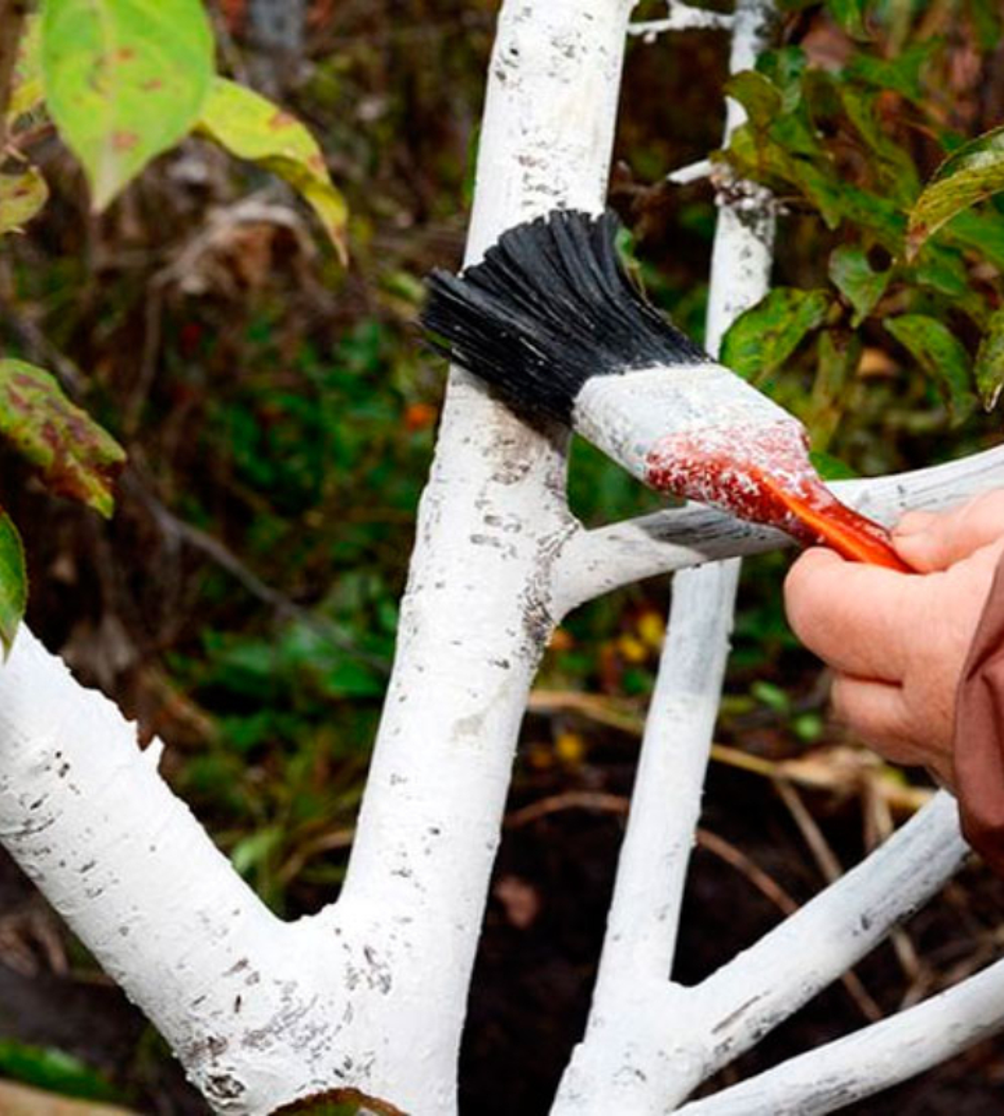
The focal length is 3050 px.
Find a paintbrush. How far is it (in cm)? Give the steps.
Pixel: (635, 382)
Edges: (434, 274), (907, 567)
Size in pixels = √((907 − 434)² + (567 − 274)²) = 556 px
True size ≈ 16.8 cm
Distance = focal length × true size / size in pixels = 3050 × 16.8 / 556 = 92.2 cm
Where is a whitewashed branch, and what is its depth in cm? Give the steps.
Pixel: (827, 932)
Edges: (677, 1097), (955, 823)
Size in pixels = √((955 − 677)² + (1097 − 823)²) = 390 px
True size ≈ 12.7 cm
Distance = focal length × true size / size in pixels = 3050 × 12.7 / 390 = 99.3 cm
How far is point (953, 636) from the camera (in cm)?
81.7
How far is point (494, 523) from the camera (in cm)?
94.0
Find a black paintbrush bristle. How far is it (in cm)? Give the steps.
Pixel: (550, 315)
Edges: (427, 307), (700, 349)
Size in pixels = √((700 − 427)² + (349 − 307)²) = 276 px
True size ≈ 8.5 cm
Distance = focal length × true size / size in pixels = 3050 × 8.5 / 276 = 93.9 cm
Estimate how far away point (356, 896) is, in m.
0.951
